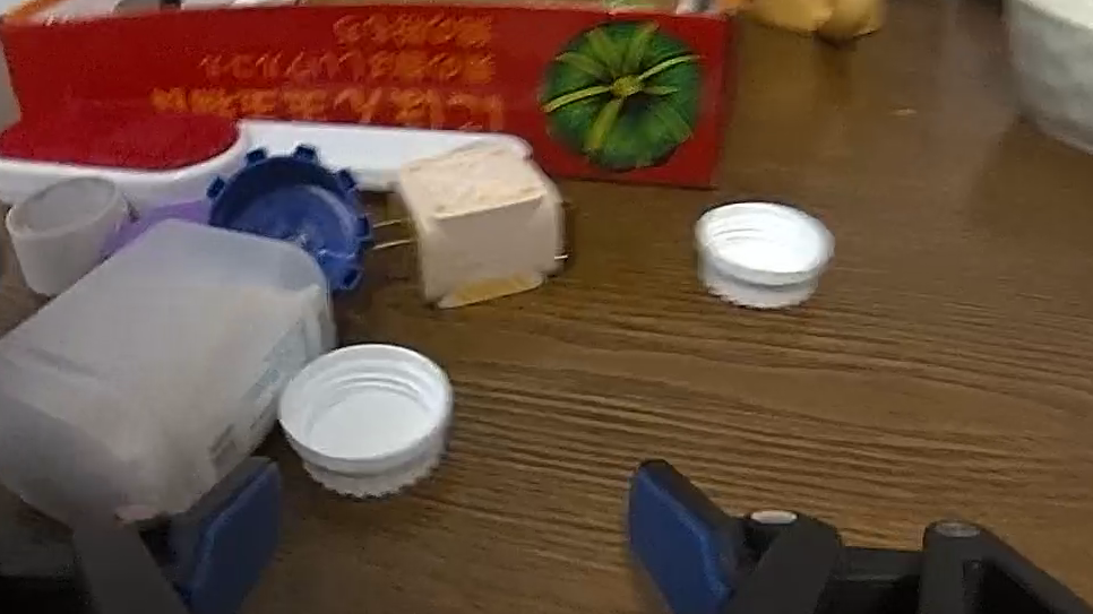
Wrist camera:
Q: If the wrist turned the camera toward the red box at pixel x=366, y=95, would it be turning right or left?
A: left
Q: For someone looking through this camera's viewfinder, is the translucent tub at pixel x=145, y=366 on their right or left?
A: left
